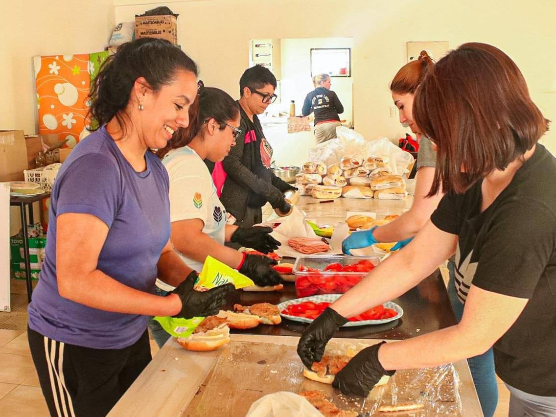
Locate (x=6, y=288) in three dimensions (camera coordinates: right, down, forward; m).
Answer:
(-2.00, 0.59, 4.29)

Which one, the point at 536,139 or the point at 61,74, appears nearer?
the point at 536,139

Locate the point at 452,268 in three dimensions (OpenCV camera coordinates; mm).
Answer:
(772, 267, 2535)

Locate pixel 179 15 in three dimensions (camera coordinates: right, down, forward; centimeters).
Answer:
(-116, -228, 683)

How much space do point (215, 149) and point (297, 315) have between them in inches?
31.3

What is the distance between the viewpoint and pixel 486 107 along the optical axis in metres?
1.12

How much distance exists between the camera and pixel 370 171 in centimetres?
448

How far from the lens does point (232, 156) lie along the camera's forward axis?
341 cm

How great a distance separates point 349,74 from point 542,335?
5.75 m

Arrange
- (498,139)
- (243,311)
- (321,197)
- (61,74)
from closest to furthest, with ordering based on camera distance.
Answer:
(498,139) → (243,311) → (321,197) → (61,74)

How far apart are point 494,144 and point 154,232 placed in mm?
897

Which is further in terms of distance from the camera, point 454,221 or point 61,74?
point 61,74

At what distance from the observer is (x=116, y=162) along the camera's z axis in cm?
146

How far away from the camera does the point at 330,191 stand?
437 centimetres

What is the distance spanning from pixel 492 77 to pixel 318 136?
5.63 metres

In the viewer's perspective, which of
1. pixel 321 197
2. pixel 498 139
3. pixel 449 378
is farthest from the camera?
pixel 321 197

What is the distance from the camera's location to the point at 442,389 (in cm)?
138

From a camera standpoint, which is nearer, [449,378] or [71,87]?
[449,378]

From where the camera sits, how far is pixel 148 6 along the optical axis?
270 inches

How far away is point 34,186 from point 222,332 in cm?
326

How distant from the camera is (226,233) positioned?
260 centimetres

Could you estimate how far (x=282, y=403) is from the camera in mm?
1253

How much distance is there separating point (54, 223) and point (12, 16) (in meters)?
4.42
